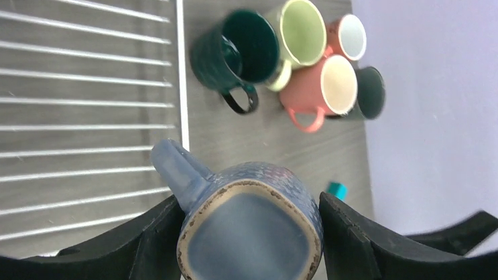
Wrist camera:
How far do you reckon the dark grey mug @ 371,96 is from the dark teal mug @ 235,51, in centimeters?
A straight line from the dark grey mug @ 371,96 to the dark teal mug @ 235,51 would be 25.7 centimeters long.

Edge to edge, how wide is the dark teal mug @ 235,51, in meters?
For the dark teal mug @ 235,51, the width is 0.089 meters.

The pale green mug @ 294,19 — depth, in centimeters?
From the lens, the pale green mug @ 294,19 is about 42.0 centimeters away.

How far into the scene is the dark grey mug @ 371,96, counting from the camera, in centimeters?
The dark grey mug @ 371,96 has a depth from the camera of 51.2 centimeters.

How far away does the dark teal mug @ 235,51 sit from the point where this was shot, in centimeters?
Along the camera's viewing axis, the dark teal mug @ 235,51 is 41.4 centimeters out.

